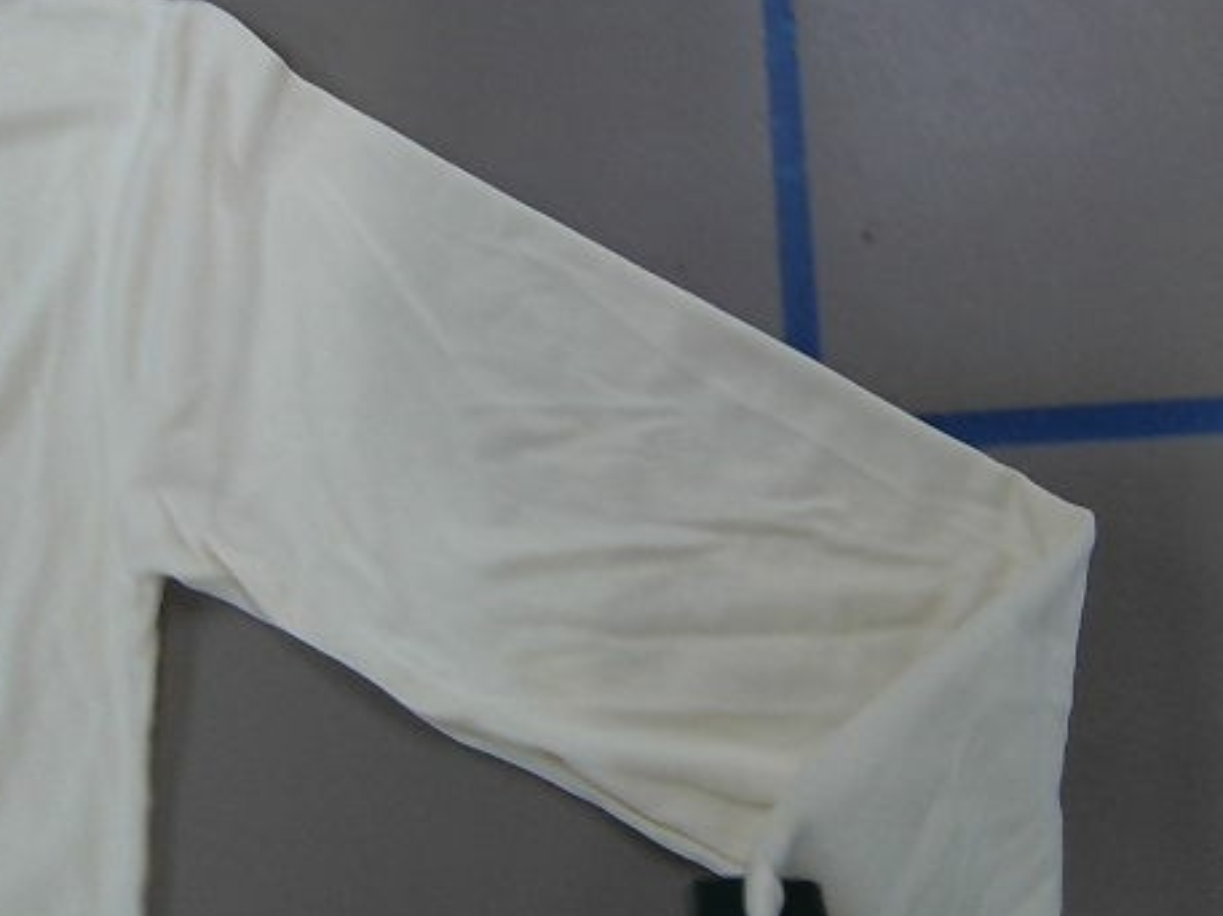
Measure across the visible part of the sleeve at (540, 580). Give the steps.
Actual span ≈ 13.9 cm
Edges: (452, 734), (703, 301)
Apparent span = √((703 - 452)² + (734 - 301)²) = 500 px
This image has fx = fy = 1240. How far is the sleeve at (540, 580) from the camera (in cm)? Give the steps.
Depth = focal length · actual span / apparent span = 1240 · 13.9 / 500 = 34.5 cm
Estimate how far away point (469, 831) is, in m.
0.334
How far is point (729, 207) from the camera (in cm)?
36.7
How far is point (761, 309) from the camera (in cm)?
35.8
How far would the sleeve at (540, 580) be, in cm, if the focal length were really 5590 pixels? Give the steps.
Depth = focal length · actual span / apparent span = 5590 · 13.9 / 500 = 155.4 cm
